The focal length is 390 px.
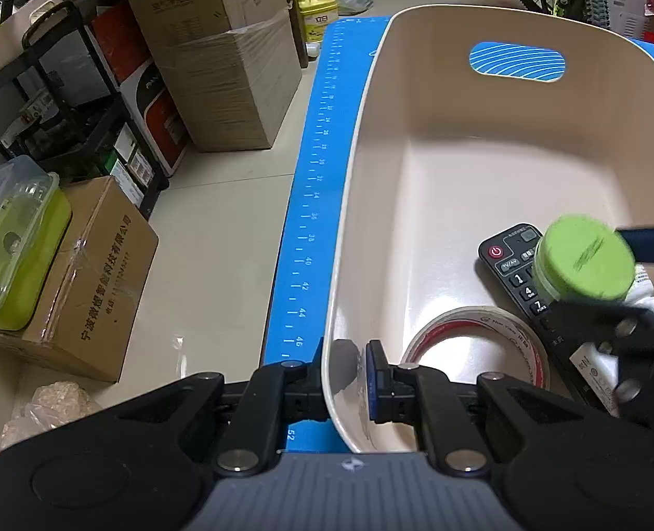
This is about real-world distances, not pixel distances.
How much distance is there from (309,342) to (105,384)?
72.5 cm

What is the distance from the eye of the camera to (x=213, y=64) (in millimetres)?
805

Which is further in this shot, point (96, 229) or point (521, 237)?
point (96, 229)

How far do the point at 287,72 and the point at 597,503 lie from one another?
1.183 m

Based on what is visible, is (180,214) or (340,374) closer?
(340,374)

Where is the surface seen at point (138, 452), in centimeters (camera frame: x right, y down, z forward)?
(-3.3, 3.2, 5.6)

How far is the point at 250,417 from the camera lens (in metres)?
0.075

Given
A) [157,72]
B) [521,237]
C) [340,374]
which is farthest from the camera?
[157,72]

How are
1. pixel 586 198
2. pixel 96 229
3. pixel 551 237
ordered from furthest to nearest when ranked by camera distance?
pixel 96 229, pixel 586 198, pixel 551 237

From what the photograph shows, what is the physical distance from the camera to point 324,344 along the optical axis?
0.362 feet

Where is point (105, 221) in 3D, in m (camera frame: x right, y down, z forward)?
(-0.466, -0.089, 0.716)

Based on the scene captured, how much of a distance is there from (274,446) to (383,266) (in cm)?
16.9

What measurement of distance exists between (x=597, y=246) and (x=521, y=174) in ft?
0.519

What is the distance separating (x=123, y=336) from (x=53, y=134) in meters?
0.503

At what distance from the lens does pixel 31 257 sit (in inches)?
22.41

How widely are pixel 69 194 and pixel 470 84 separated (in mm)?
848

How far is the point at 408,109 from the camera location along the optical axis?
282 millimetres

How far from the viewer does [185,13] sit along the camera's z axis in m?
0.683

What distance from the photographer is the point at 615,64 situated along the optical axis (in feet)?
0.669

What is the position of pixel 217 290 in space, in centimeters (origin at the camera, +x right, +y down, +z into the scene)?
(-23.8, 5.4, 82.0)

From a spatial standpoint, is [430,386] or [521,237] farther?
[521,237]

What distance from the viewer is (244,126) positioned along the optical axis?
3.180 feet

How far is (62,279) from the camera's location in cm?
60.7
